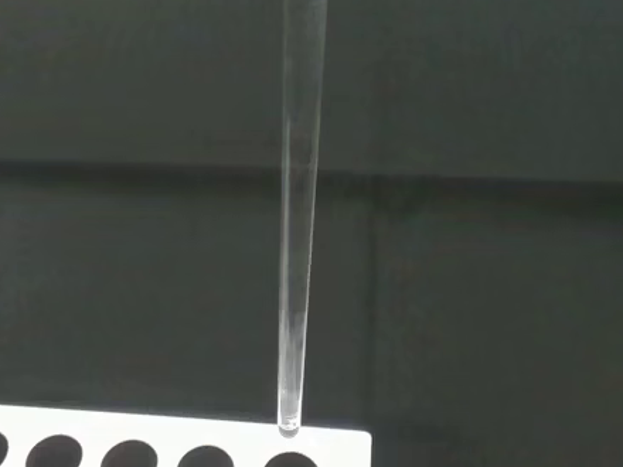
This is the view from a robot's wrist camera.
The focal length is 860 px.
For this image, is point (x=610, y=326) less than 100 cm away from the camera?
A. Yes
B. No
A
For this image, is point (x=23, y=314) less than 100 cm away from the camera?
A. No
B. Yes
B
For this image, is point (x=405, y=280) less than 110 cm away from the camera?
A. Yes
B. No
A
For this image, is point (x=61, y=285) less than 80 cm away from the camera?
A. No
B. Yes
B
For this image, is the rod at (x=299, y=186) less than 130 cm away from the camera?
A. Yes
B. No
A
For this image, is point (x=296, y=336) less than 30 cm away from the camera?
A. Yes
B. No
B
